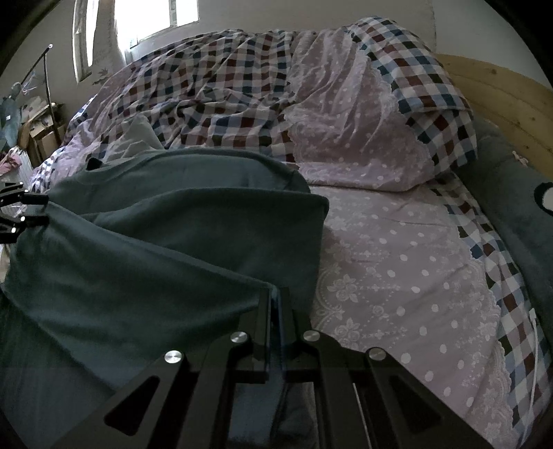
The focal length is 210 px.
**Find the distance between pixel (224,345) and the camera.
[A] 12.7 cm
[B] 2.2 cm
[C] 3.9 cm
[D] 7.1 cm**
D

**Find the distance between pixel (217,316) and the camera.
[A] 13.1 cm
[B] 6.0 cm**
A

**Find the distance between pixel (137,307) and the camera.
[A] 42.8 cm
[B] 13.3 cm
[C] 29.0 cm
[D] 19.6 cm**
B

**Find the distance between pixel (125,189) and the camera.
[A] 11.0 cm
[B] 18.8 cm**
B

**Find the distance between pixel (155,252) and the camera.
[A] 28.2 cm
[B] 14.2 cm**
B

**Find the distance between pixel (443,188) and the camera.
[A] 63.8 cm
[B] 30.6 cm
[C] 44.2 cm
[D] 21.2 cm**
B

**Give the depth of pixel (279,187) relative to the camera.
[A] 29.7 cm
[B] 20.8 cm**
B

